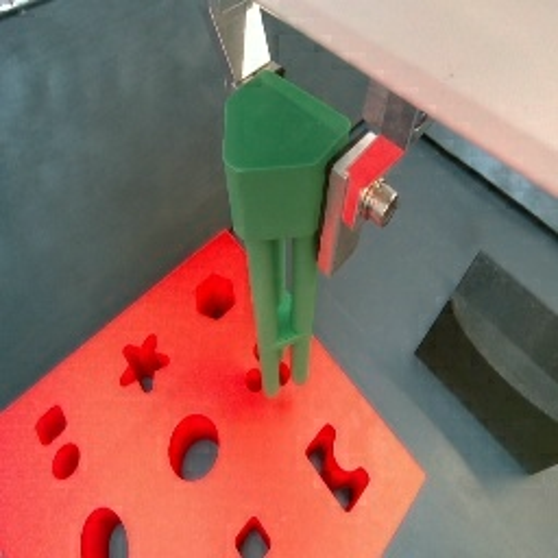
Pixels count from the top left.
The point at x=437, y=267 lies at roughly 38.2 centimeters from the camera.
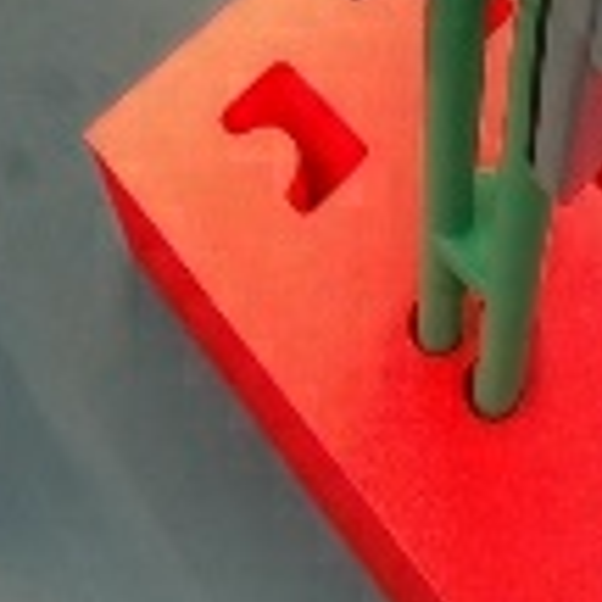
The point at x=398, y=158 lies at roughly 25.0 centimeters from the camera.
